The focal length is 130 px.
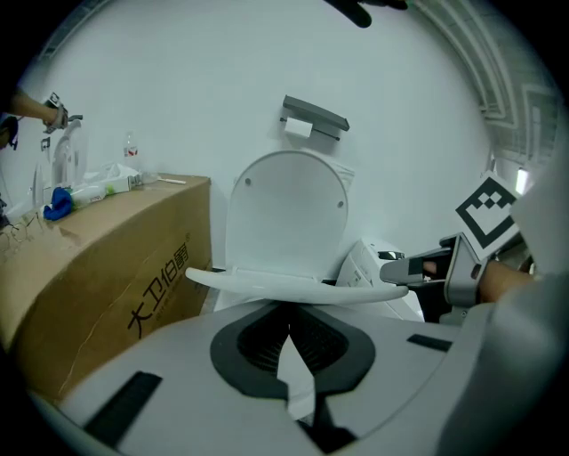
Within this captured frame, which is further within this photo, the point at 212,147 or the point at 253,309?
the point at 212,147

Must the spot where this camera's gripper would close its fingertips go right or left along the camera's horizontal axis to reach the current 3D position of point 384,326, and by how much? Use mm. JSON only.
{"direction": "right", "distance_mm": 47}

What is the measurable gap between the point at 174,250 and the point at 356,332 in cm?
52.2

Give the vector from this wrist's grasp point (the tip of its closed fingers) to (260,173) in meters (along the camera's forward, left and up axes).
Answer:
(0.225, 0.075, 0.200)

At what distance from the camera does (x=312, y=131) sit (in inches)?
20.89

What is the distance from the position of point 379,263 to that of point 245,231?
62.5 centimetres

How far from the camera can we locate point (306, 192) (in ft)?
1.20

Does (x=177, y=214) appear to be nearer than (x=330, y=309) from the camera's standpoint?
No

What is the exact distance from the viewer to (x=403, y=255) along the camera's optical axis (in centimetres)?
69.1

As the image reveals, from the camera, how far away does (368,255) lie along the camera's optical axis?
0.63 metres

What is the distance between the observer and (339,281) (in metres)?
0.84

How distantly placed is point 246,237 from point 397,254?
0.85 meters

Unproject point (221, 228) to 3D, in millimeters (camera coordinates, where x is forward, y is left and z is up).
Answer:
(708, 361, 4)

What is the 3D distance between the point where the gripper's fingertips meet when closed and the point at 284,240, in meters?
0.30

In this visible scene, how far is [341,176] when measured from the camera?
38.1 cm

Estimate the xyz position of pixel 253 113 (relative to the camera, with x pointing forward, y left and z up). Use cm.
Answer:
(46.8, 14.1, 50.1)

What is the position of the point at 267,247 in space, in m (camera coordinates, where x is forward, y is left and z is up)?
(0.413, 0.060, -0.056)

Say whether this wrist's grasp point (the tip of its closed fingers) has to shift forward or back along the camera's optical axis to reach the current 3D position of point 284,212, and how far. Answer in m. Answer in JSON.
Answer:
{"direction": "forward", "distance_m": 0.267}

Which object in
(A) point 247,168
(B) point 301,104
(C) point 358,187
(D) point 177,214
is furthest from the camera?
(C) point 358,187

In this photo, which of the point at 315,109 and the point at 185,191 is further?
the point at 315,109

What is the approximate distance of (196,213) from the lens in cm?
49.6

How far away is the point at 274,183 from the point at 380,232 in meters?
0.88

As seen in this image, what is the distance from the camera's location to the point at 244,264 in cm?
42.9

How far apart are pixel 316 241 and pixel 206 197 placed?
0.54 metres

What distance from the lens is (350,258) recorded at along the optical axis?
0.77m

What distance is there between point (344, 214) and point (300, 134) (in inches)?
14.45

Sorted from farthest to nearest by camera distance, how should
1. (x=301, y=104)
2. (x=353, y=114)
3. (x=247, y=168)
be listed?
1. (x=353, y=114)
2. (x=301, y=104)
3. (x=247, y=168)
